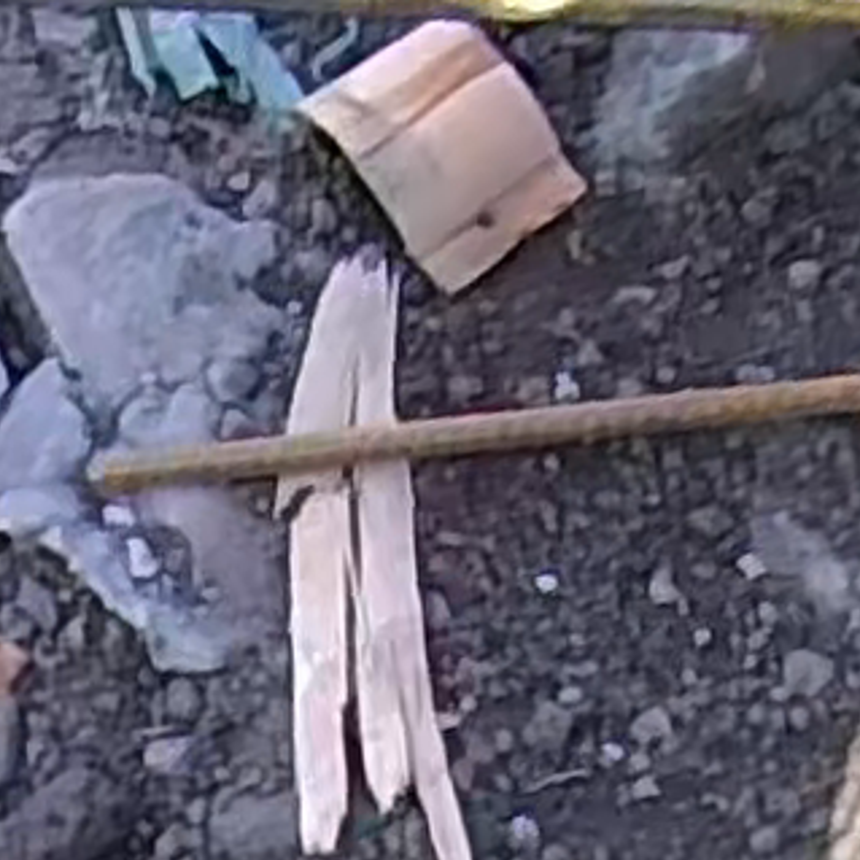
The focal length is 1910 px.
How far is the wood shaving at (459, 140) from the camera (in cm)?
56.3
